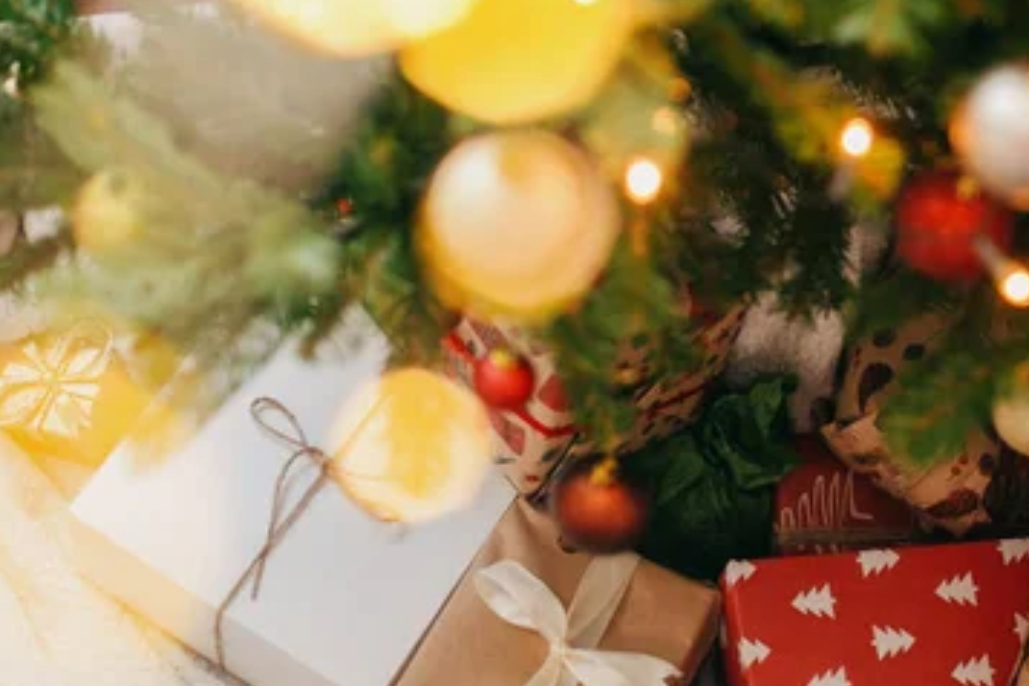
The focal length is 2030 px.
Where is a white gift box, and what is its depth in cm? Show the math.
Location: (312, 572)
Endpoints: (105, 462), (428, 624)
Apparent span = sqrt((428 - 105)^2 + (624 - 462)^2) = 361 px
Physical span ≈ 23.7 cm
Distance = focal length * physical span / apparent span = 2030 * 23.7 / 361 = 133.3 cm
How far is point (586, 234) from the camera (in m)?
0.938
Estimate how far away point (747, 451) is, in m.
1.369
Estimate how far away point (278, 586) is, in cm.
132.7
